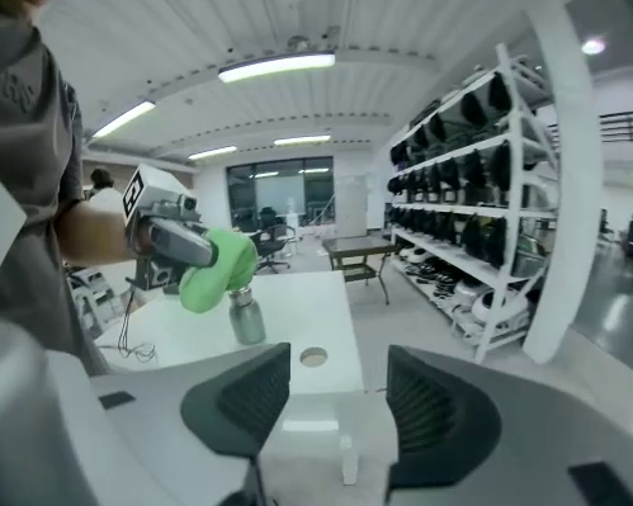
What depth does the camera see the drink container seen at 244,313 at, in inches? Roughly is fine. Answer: 16 inches
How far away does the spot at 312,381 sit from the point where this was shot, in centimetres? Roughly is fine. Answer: 31 centimetres
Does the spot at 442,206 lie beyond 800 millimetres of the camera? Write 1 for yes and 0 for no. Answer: 1
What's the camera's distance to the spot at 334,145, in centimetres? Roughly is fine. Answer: 490 centimetres
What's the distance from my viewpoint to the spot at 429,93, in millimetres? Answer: 1913 millimetres
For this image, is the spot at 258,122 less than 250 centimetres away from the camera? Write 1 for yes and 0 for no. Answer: 0
